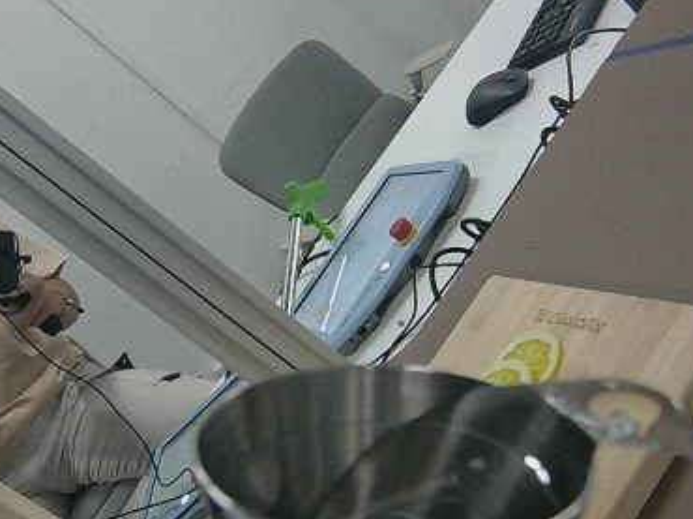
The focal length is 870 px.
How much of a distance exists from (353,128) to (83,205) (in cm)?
160.9

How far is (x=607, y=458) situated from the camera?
46.6 centimetres

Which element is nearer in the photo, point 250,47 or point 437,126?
point 437,126

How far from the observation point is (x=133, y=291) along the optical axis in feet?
2.09

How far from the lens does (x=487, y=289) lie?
0.67 m

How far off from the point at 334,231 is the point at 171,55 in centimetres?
142.7

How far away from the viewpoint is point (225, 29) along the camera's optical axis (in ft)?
8.76

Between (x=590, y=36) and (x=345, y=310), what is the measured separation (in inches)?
18.56

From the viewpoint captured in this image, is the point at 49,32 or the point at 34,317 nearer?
the point at 34,317

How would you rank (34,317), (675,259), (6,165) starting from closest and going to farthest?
(675,259) < (6,165) < (34,317)

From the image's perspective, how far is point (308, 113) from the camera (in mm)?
2144

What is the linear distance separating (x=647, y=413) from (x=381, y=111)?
1.79 meters

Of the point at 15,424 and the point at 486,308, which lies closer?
the point at 486,308

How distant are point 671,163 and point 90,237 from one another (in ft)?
1.36

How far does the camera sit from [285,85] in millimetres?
2133

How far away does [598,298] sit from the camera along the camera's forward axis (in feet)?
1.83

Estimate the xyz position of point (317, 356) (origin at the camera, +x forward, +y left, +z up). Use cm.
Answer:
(68.7, 2.3, -7.7)

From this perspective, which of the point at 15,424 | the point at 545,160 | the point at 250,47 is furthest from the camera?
the point at 250,47

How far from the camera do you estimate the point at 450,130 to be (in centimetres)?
131.4

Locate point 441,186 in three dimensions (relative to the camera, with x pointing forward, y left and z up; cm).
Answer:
(111.4, -12.0, 9.3)

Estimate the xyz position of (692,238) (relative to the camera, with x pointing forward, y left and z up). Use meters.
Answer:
(0.555, -0.215, 0.013)

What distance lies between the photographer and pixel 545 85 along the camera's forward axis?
45.17 inches

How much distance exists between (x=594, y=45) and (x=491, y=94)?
155 mm
